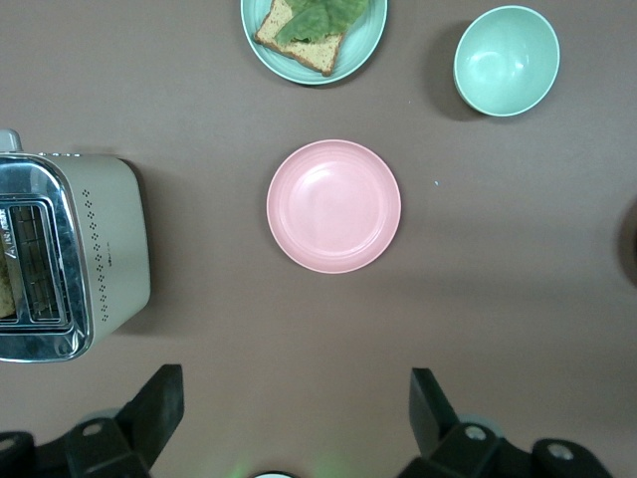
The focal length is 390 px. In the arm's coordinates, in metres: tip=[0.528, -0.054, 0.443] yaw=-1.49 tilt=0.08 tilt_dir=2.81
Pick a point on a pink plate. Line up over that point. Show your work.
Pink plate: pixel (332, 194)
Where the gripper would land: (324, 237)
Offset right in the image ≈ 0.013 m
Offset up in the image ≈ 0.065 m
Image right, in the arm's axes = (cos(yaw), sin(yaw)) = (cos(-1.49), sin(-1.49)) = (0.081, -0.997)
Image up, in the arm's axes = (-sin(yaw), cos(yaw)) = (0.997, 0.081)
Move = offset right × image right + offset up × image up = 0.013 × (0.081, -0.997) + 0.065 × (0.997, 0.081) = (0.066, -0.008) m
Goal = tip + move = (0.528, -0.054) + (0.066, -0.008) = (0.594, -0.062) m
Distance to move = √(0.066² + (-0.008)²) = 0.066 m
Lined up already (within 0.02 m)? 0.066 ≥ 0.02, so no
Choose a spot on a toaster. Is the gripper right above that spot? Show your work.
Toaster: pixel (74, 264)
Where the gripper would land: (324, 237)
Offset right in the image ≈ -0.285 m
Offset up in the image ≈ -0.003 m
Image right, in the arm's axes = (cos(yaw), sin(yaw)) = (cos(-1.49), sin(-1.49)) = (0.081, -0.997)
Image up, in the arm's axes = (-sin(yaw), cos(yaw)) = (0.997, 0.081)
Move = offset right × image right + offset up × image up = -0.285 × (0.081, -0.997) + (-0.003) × (0.997, 0.081) = (-0.026, 0.284) m
Goal = tip + move = (0.528, -0.054) + (-0.026, 0.284) = (0.502, 0.230) m
Distance to move = √((-0.026)² + 0.284²) = 0.285 m
Lined up (within 0.02 m)? 0.285 ≥ 0.02, so no
